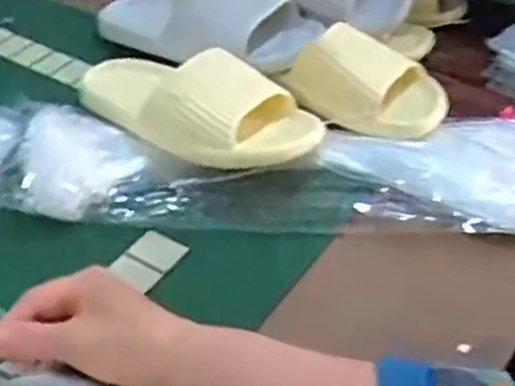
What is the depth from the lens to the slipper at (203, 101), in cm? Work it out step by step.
Edges: (106, 60), (301, 157)
True size across the line of sight ≈ 18.6 cm
Size in the image = √((301 − 106)² + (157 − 60)²) = 218 px
Focal length ≈ 730 px
Distance from the camera = focal length × true size / size in the image = 730 × 18.6 / 218 = 62.3 cm
